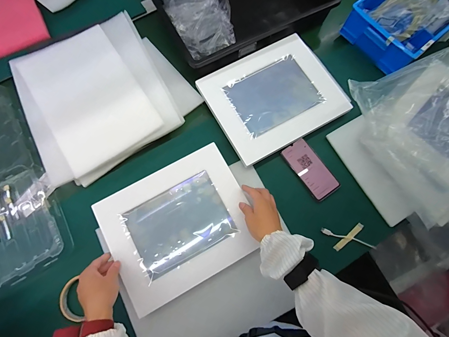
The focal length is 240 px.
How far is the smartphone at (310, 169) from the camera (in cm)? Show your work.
Opposite edges: (291, 144), (330, 194)
Actual size across the view ≈ 14.9 cm
Size in pixels = √((330 − 291)² + (194 − 144)²) = 63 px
Depth = focal length × actual size ÷ size in pixels = 240 × 14.9 ÷ 63 = 56.8 cm
